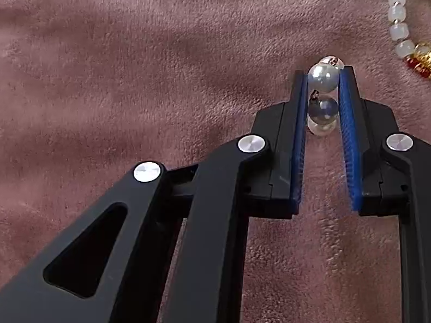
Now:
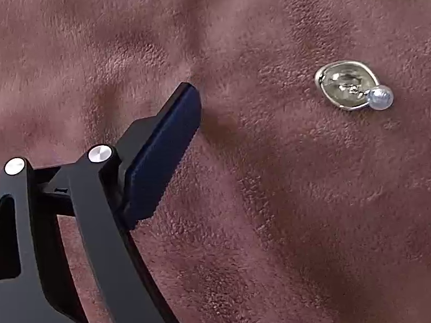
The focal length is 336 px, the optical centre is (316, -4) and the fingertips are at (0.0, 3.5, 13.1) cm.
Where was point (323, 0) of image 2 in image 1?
[405, 89]
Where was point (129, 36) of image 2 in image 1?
[240, 88]
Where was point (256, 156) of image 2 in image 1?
[337, 203]
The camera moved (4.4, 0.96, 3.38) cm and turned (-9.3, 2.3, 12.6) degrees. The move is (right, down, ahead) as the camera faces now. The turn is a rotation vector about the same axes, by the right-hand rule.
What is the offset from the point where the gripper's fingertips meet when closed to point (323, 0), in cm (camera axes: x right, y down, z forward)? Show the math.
Match in image 1: (405, 89)
Lens distortion: too large to triangulate
Depth by eye ≈ 14.1 cm
Right of the camera = (x - centre x) · depth / focal length = (323 - 316) · 14.1 / 336 = 0.3 cm
Down from the camera = (y - centre y) · depth / focal length = (0 - (-4)) · 14.1 / 336 = 0.2 cm
Offset = (right, down, depth) - fingertips = (0.3, 0.2, 14.1) - (0.0, 3.5, 13.1) = (0.3, -3.3, 1.0) cm
Would the fingertips close on that exact spot? no
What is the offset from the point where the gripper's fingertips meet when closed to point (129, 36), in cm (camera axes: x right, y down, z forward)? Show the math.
Match in image 1: (240, 88)
Lens distortion: too large to triangulate
Depth by eye ≈ 12.2 cm
Right of the camera ≈ -7.7 cm
Down from the camera ≈ 1.6 cm
Offset = (right, down, depth) - fingertips = (-7.7, 1.6, 12.2) - (0.0, 3.5, 13.1) = (-7.7, -1.9, -0.9) cm
Would the fingertips close on that exact spot? no
